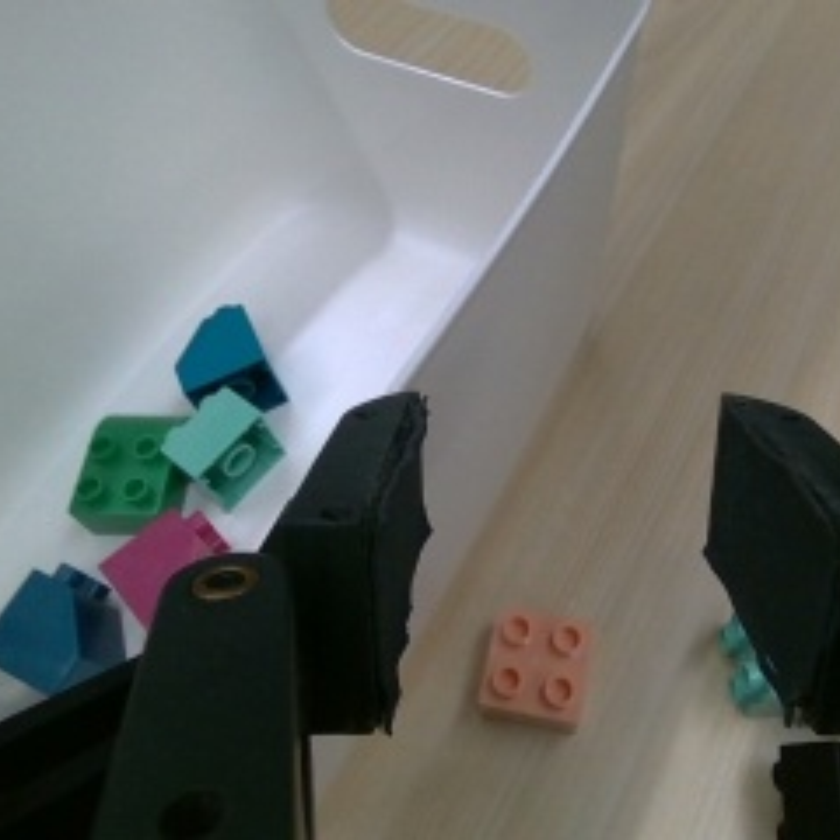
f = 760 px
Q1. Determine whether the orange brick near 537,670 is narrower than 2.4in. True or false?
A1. true

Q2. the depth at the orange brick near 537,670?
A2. 9.3in

